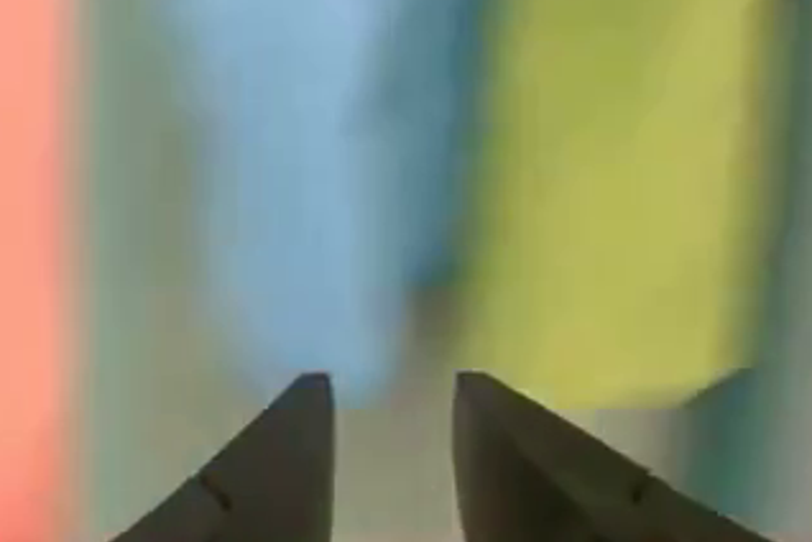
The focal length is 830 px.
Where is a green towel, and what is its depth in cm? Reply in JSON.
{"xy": [629, 100], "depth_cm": 20.6}
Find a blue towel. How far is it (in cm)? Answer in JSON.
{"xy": [284, 80], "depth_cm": 19.9}
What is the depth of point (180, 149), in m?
0.251
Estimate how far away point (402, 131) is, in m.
0.208
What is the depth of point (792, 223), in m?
0.264
